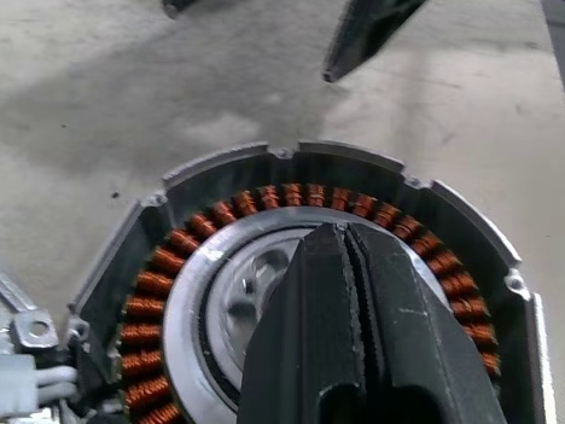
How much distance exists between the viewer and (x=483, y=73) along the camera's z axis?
0.212 metres

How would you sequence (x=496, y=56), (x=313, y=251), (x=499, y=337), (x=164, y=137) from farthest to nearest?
(x=496, y=56) → (x=164, y=137) → (x=499, y=337) → (x=313, y=251)

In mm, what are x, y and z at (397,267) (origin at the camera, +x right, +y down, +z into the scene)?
(18, 9, 76)

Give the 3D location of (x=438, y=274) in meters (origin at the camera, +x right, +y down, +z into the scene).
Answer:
(0.036, 0.015, 0.109)

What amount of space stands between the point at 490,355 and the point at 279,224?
0.056m

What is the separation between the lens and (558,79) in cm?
21.3

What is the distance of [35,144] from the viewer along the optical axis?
164mm

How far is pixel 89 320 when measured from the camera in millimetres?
106

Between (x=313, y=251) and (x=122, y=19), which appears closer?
(x=313, y=251)

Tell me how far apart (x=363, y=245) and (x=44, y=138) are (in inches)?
5.18

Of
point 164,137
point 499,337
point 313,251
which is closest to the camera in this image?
point 313,251

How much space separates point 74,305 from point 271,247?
4.5 cm

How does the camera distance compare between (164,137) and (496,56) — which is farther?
(496,56)

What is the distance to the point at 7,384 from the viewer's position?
0.089m

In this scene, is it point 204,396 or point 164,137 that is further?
point 164,137

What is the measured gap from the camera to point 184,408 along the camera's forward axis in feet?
0.310

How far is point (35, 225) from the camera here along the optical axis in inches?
5.68

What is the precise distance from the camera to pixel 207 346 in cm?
10.1

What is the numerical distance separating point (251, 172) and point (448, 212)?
0.054 m

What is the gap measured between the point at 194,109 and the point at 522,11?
0.192m

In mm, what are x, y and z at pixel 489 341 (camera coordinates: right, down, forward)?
(45, 28, 102)

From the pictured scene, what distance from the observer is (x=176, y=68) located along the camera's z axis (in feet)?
0.639

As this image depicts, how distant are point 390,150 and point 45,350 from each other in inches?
5.08
